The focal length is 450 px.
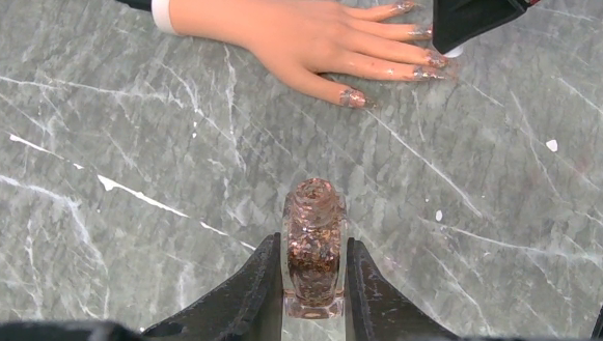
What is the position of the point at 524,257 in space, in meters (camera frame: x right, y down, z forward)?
(0.171, 0.067, 0.326)

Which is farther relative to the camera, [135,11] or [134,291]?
[135,11]

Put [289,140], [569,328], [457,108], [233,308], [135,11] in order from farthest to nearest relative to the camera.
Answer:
[135,11] > [289,140] > [457,108] > [569,328] > [233,308]

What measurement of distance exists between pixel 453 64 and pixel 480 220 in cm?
13.6

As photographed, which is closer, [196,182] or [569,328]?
[569,328]

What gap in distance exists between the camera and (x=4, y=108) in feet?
1.56

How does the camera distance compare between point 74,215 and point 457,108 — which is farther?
point 74,215

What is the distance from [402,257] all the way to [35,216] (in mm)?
339

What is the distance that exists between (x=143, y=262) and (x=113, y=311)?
48 mm

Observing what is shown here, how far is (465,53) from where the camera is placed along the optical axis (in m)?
0.38

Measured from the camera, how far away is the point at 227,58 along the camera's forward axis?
17.02 inches

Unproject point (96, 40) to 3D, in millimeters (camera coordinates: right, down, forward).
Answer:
(-205, -129, 473)

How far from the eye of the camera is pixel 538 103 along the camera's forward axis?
13.97 inches

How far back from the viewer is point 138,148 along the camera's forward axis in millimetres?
428

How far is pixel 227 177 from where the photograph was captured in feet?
1.31

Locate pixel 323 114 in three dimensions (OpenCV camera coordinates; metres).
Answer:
(0.020, -0.048, 0.395)

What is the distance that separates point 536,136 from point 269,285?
0.32 metres

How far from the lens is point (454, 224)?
1.130 feet

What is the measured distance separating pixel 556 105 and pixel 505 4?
0.428 ft

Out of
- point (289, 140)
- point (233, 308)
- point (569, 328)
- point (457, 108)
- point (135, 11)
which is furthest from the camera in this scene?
point (135, 11)

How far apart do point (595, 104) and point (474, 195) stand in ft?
0.40

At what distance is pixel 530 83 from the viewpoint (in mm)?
360

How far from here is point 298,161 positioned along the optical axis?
1.275 ft
